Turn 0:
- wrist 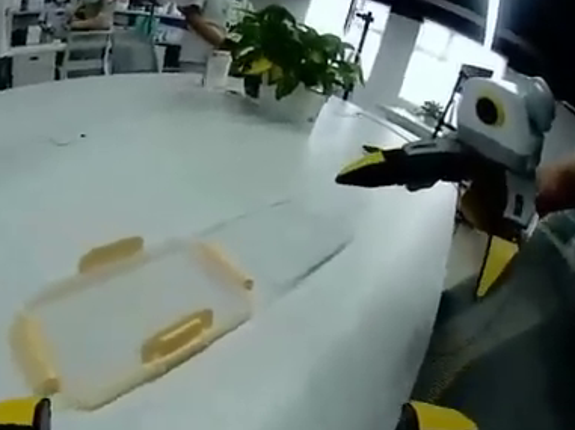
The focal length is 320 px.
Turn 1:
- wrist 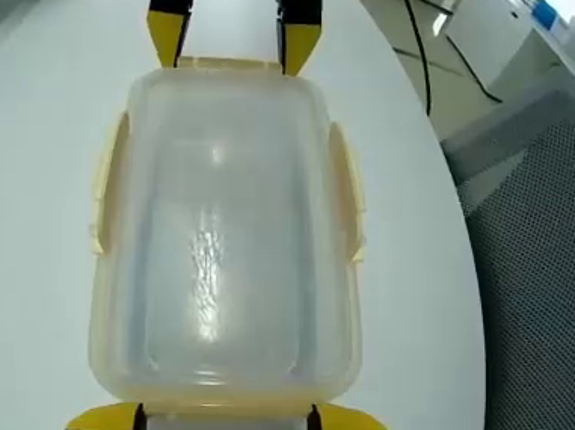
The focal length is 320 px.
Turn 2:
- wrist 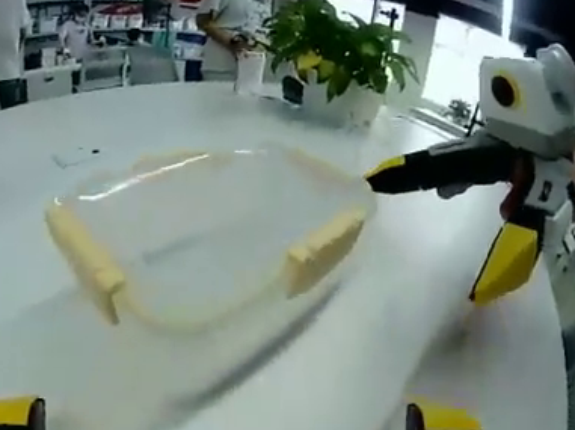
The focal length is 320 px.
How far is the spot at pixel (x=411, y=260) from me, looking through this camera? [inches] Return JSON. {"value_in": 11.3}
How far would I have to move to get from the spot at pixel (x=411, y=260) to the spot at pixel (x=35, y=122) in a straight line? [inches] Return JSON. {"value_in": 26.4}
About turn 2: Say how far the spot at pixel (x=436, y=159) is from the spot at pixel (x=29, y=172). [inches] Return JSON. {"value_in": 16.7}
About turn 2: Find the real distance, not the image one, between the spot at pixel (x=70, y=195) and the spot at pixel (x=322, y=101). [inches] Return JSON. {"value_in": 24.8}
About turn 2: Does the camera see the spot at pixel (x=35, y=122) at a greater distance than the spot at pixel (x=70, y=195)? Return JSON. {"value": true}
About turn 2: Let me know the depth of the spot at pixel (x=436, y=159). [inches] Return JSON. {"value_in": 9.5}
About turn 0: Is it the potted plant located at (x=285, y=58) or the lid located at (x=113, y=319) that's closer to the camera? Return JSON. {"value": "lid"}
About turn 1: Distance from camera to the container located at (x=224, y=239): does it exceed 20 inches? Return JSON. {"value": false}
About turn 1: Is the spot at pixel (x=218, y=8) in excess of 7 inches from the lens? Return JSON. {"value": true}
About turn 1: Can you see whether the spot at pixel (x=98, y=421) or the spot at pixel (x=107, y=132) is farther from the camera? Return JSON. {"value": "spot at pixel (x=107, y=132)"}
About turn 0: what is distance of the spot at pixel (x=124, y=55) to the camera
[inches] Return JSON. {"value_in": 87.0}
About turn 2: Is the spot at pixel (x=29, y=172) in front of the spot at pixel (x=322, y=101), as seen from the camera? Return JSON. {"value": true}
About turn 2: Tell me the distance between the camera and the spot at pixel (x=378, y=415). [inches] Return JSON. {"value_in": 5.6}
